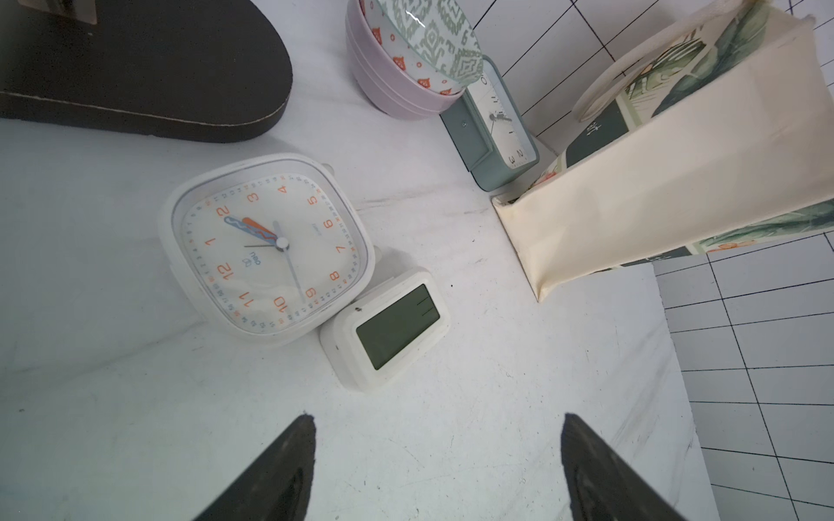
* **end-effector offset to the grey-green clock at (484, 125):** right by 6 cm; up by 7 cm; forward by 28 cm
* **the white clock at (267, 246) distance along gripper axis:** 8 cm
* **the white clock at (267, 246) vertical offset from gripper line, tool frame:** up by 2 cm
